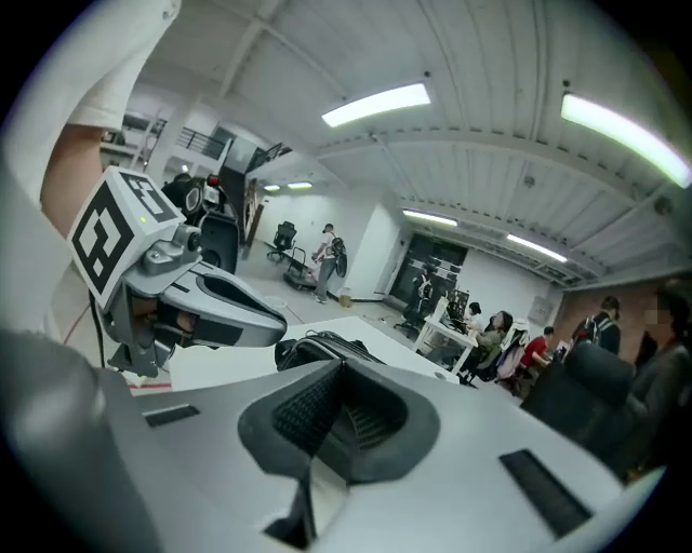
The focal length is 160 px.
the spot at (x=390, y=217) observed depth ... 3795 mm
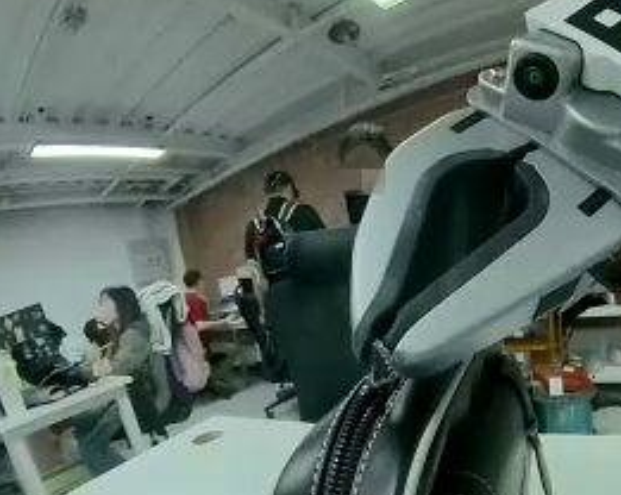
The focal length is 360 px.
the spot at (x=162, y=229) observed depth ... 5131 mm
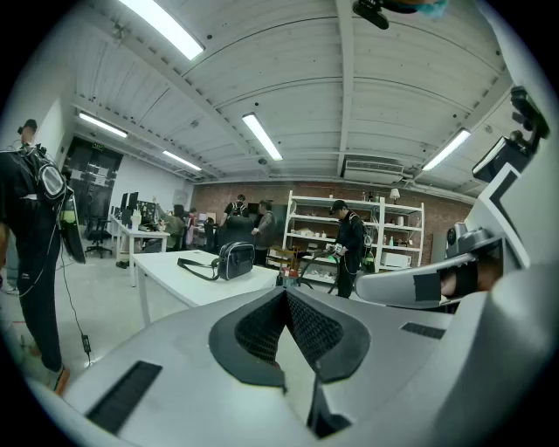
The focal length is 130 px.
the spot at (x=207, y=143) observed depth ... 2619 mm
